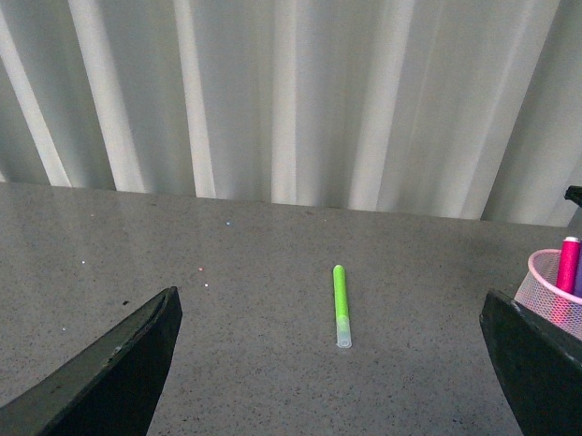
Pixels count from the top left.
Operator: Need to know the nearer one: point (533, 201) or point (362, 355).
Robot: Point (362, 355)
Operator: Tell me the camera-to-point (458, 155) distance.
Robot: 633mm
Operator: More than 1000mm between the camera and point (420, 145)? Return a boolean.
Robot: False
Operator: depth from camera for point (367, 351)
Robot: 409mm
